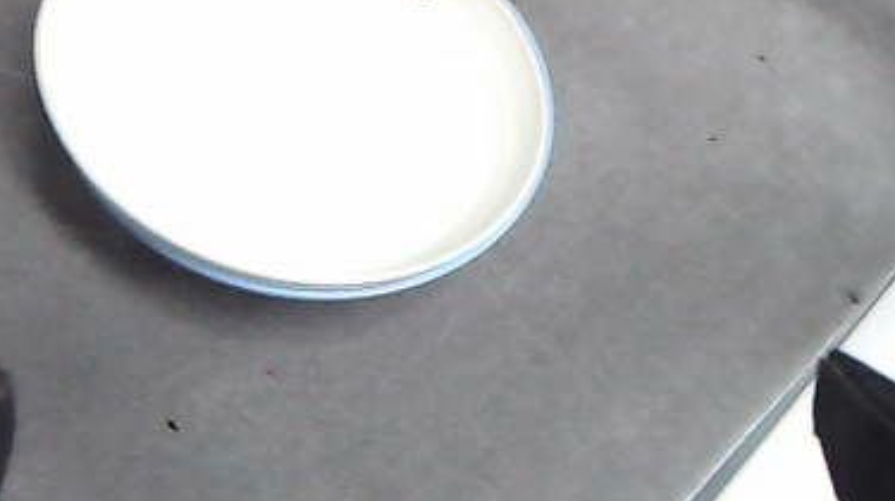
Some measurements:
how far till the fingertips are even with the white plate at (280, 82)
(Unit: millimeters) It's 364 millimeters.
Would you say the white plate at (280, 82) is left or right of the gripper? Left, I think.
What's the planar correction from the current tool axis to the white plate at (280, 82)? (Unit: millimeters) Move the gripper 64 millimeters to the left and 82 millimeters down.
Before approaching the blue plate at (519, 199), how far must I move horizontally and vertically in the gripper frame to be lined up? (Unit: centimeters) The alignment correction needed for the blue plate at (519, 199) in gripper coordinates is 4.2 centimeters to the right and 12.1 centimeters down.
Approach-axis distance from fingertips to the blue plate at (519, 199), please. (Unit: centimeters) Roughly 31.9 centimeters ahead of the tips.
